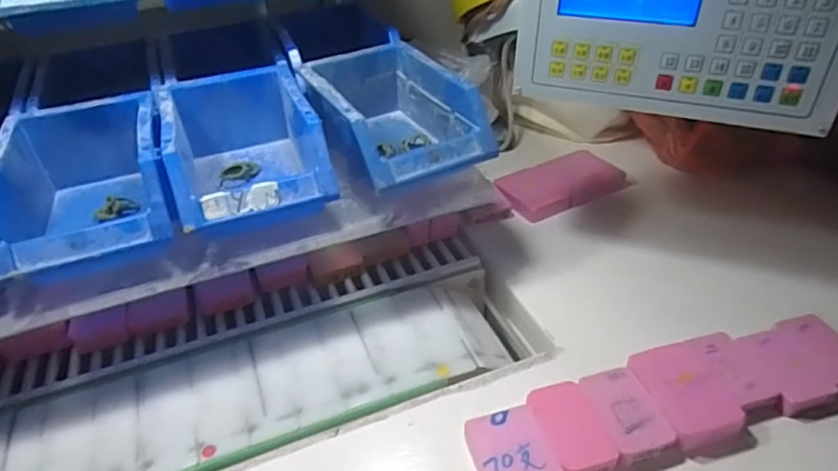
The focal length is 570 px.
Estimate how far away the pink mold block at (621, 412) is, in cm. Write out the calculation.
Edge pixels: (609, 370), (651, 458)
True size ≈ 7.6 cm
Size in the image = √((651 − 609)² + (458 − 370)²) = 98 px
Distance = focal length × true size ÷ size in the image = 570 × 7.6 ÷ 98 = 44.2 cm
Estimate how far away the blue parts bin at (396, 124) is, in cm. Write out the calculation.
Edge pixels: (328, 132), (478, 90)
True size ≈ 14.8 cm
Size in the image = √((478 − 328)² + (132 − 90)²) = 156 px
Distance = focal length × true size ÷ size in the image = 570 × 14.8 ÷ 156 = 54.1 cm
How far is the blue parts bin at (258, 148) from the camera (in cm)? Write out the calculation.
Edge pixels: (164, 165), (322, 128)
True size ≈ 14.4 cm
Size in the image = √((322 − 164)² + (165 − 128)²) = 162 px
Distance = focal length × true size ÷ size in the image = 570 × 14.4 ÷ 162 = 50.7 cm
